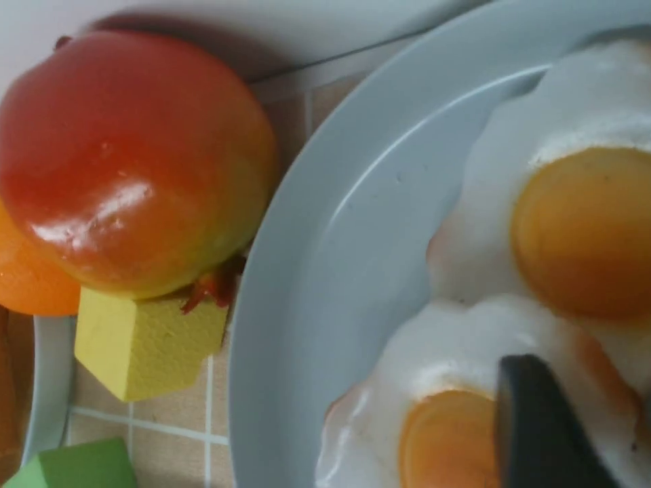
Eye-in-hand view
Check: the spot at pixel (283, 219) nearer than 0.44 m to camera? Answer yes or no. yes
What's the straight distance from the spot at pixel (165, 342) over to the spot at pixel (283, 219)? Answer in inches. 2.4 in
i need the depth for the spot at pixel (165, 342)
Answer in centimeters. 20.1 cm
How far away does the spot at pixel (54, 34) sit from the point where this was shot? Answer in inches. 7.3 in
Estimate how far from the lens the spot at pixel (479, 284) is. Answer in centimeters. 14.6 cm
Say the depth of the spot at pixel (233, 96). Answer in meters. 0.173 m
